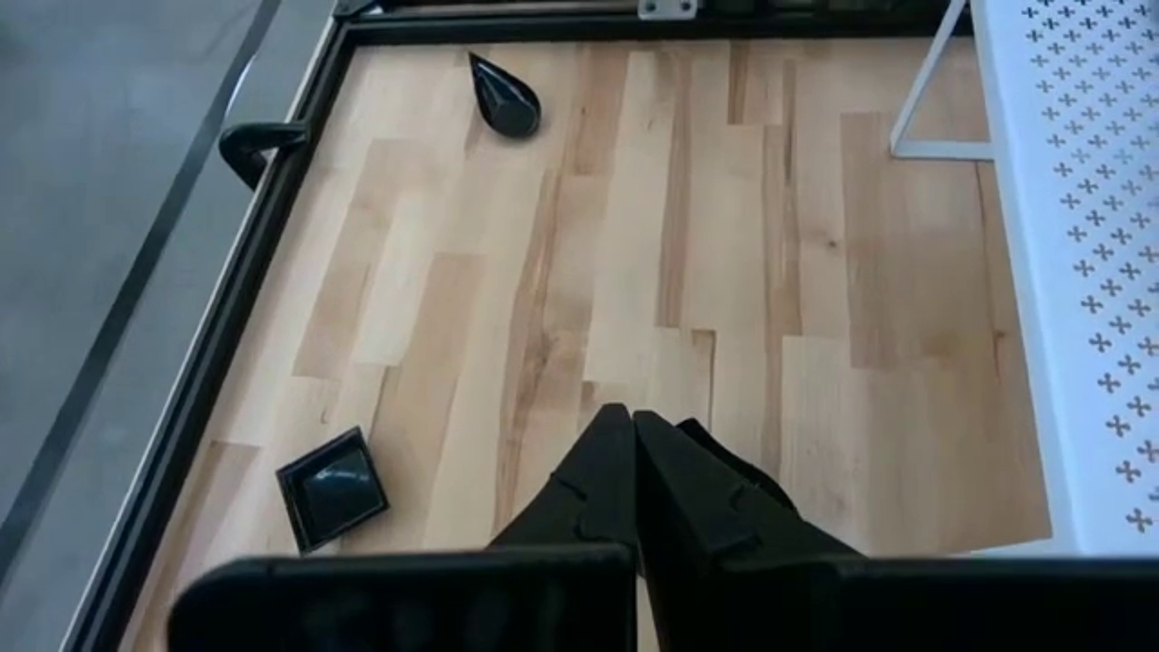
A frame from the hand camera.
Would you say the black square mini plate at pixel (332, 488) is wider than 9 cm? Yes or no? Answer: no
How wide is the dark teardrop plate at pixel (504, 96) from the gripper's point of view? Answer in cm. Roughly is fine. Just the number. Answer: 5
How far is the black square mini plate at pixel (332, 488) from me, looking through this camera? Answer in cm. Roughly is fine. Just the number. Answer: 38
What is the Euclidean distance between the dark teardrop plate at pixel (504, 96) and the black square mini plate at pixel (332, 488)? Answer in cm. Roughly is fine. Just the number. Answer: 34
